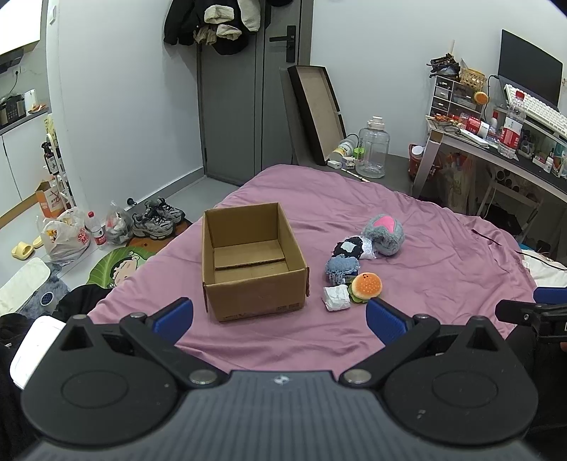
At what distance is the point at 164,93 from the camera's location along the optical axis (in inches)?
50.02

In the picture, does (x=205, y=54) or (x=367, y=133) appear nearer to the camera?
(x=367, y=133)

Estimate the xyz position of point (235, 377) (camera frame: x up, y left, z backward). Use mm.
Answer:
(-35, 11, -59)

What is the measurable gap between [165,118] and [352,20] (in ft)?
3.80

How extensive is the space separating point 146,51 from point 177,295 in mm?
1358

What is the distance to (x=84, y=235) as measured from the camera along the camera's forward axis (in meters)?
1.13

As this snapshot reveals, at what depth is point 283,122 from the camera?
1348mm

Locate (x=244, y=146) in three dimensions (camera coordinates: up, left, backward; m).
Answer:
(0.557, 0.224, -1.564)

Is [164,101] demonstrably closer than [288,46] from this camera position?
No

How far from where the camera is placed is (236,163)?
1.67m

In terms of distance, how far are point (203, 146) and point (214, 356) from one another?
1.66 m

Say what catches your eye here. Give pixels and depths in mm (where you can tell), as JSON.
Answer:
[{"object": "leaning tray", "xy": [315, 110]}, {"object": "purple bedsheet", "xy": [443, 262], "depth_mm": 496}, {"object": "cluttered desk", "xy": [496, 142]}, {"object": "water jug", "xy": [373, 149]}, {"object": "white crumpled wad", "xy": [336, 297], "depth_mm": 411}, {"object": "burger plush", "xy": [367, 286], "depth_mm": 424}]

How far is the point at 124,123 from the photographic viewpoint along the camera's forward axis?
1.13 meters

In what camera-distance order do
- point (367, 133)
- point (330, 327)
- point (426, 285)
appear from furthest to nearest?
point (367, 133) → point (426, 285) → point (330, 327)

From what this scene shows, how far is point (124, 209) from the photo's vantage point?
4.324ft

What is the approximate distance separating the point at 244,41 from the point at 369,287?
4.504ft

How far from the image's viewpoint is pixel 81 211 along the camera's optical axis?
113.5 centimetres

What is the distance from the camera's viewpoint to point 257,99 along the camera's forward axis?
1341 millimetres
